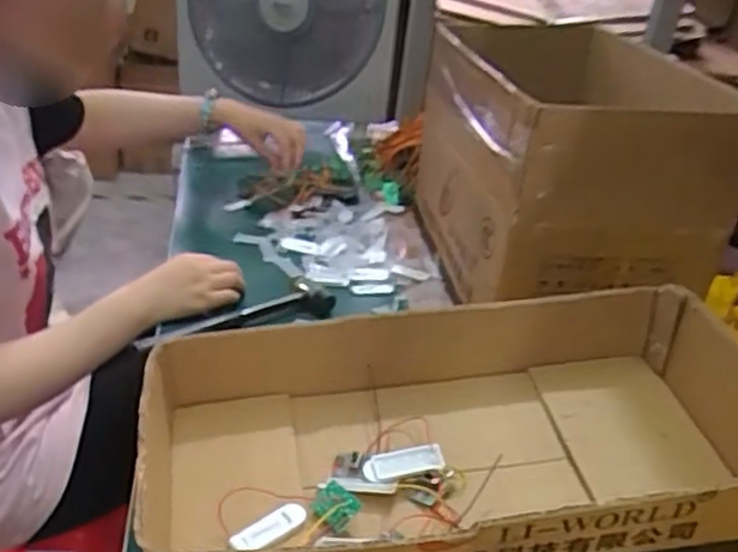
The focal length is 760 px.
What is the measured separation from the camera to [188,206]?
3.870 feet

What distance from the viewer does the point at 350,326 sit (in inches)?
24.37

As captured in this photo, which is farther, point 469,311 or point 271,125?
point 271,125

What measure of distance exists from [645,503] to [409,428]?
198 millimetres

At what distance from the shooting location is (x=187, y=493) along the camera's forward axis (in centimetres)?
58.5

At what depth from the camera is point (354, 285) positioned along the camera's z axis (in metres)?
0.919

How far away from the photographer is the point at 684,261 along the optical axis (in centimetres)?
74.8

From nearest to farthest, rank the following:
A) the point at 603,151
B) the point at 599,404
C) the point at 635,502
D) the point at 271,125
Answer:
the point at 635,502 → the point at 599,404 → the point at 603,151 → the point at 271,125

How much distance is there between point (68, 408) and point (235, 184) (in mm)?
483

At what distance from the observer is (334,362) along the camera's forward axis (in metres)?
0.634

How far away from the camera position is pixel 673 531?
47.9 centimetres

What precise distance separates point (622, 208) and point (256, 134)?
616mm

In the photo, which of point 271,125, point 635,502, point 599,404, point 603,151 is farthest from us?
point 271,125

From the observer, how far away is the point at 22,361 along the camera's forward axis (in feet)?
2.284

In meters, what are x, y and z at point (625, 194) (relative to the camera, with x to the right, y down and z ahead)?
(0.218, -0.066, 0.719)

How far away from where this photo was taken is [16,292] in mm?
765

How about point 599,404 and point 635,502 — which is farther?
point 599,404

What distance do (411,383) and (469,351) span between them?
55 millimetres

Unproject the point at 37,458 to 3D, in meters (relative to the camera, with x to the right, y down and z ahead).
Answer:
(-0.377, 0.206, 0.804)

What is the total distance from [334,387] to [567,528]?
9.72 inches

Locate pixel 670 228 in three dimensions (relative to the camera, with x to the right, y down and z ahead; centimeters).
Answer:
(26.2, -3.7, 73.5)

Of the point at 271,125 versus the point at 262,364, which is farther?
the point at 271,125

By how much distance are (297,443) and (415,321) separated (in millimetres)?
138
